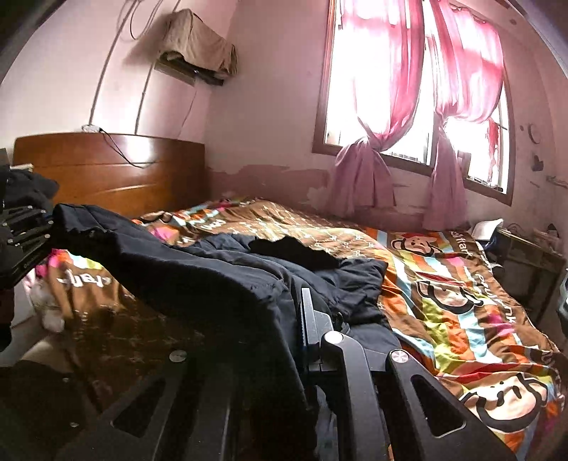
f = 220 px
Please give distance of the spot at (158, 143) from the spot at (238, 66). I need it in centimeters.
106.6 cm
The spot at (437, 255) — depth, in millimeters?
1048 mm
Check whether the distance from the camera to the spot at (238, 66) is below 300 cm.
yes
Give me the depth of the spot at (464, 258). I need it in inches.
37.2 in
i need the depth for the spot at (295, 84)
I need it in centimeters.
142.9 cm
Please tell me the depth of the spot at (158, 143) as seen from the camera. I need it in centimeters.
115.8 cm
